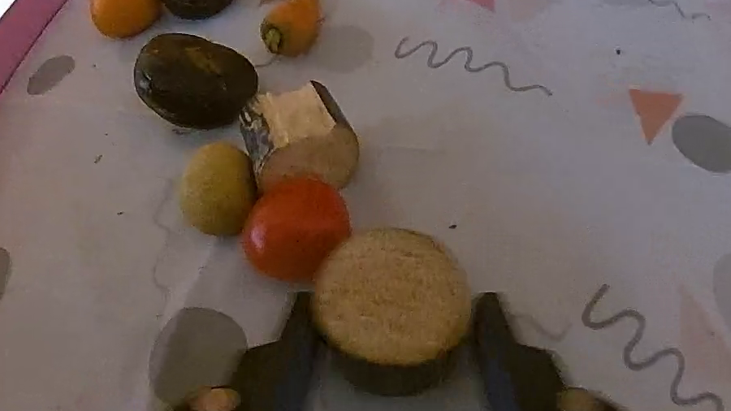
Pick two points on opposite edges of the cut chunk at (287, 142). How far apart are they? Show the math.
Physical span ≈ 3.1 cm
Edge pixels: (247, 152), (352, 128)
Apparent span = √((352 − 247)² + (152 − 128)²) = 108 px
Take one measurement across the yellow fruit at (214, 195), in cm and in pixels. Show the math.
Physical span ≈ 2.9 cm
Edge pixels: (199, 231), (236, 146)
Apparent span = √((236 − 199)² + (231 − 146)²) = 93 px
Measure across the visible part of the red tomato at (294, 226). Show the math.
Physical span ≈ 3.2 cm
Edge pixels: (259, 271), (329, 183)
Apparent span = √((329 − 259)² + (271 − 183)²) = 112 px
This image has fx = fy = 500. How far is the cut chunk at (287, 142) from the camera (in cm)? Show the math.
Distance = focal length × physical span ÷ apparent span = 500 × 3.1 ÷ 108 = 14.4 cm
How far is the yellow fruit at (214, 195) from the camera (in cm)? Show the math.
Distance = focal length × physical span ÷ apparent span = 500 × 2.9 ÷ 93 = 15.6 cm
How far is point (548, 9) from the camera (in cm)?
21.5
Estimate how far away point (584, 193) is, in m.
0.152
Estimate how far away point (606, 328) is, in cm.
12.4
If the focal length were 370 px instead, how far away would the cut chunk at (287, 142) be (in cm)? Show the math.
Distance = focal length × physical span ÷ apparent span = 370 × 3.1 ÷ 108 = 10.6 cm
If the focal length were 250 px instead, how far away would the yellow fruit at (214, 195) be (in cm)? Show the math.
Distance = focal length × physical span ÷ apparent span = 250 × 2.9 ÷ 93 = 7.8 cm
